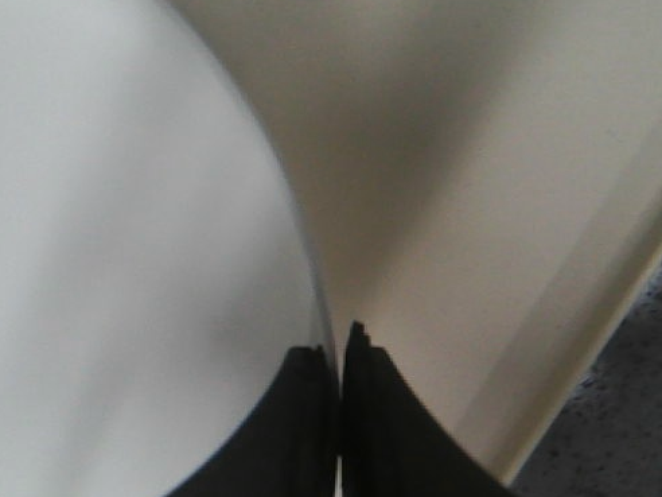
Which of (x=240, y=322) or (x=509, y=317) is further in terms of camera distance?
(x=509, y=317)

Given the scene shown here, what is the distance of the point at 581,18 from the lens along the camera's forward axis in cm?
18.3

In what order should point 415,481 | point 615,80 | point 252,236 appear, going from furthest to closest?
point 615,80, point 252,236, point 415,481

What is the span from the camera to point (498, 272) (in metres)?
0.190

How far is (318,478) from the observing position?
0.270ft

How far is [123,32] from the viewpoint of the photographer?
0.535ft

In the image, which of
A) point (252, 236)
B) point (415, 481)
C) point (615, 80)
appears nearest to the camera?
point (415, 481)

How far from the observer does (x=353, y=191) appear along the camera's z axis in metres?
0.199

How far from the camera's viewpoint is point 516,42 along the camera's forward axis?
186mm

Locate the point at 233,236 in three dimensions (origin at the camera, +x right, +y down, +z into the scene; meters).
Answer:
(-0.024, -0.003, 0.162)

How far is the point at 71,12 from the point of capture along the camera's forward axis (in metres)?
0.164

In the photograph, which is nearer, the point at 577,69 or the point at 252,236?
the point at 252,236

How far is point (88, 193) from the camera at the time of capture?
172mm

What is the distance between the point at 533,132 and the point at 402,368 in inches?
3.07

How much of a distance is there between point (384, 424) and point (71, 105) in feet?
0.402

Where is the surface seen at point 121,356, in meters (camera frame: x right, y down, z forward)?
(-0.055, 0.028, 0.174)

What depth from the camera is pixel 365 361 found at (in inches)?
4.39

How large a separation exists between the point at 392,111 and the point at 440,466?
0.437 ft

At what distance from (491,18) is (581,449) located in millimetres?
125

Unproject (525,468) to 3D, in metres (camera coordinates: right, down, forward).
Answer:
(0.056, 0.064, 0.192)

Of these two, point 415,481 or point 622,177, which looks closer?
point 415,481

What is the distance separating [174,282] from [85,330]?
30 mm

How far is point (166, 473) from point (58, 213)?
0.072 meters
